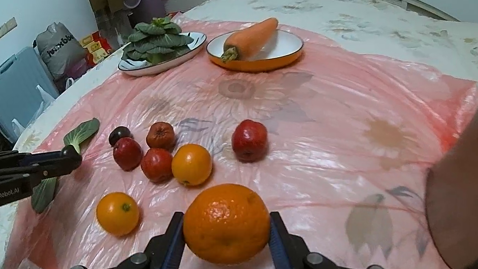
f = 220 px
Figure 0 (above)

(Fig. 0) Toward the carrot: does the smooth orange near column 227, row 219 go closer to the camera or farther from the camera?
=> farther
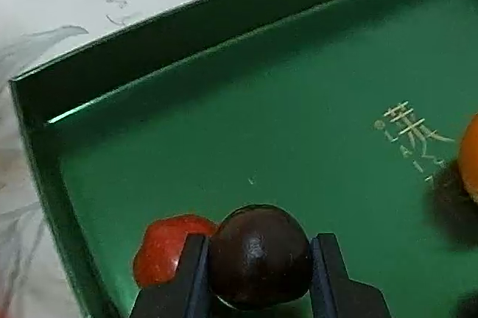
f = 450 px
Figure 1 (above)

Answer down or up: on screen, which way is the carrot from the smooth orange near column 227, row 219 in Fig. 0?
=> up
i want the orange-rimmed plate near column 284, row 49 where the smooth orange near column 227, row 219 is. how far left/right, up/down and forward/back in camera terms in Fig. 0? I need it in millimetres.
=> left 97 / down 215 / back 224
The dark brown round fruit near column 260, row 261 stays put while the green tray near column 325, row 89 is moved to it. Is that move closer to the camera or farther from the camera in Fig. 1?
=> closer
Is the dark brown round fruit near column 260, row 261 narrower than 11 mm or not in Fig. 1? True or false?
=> false
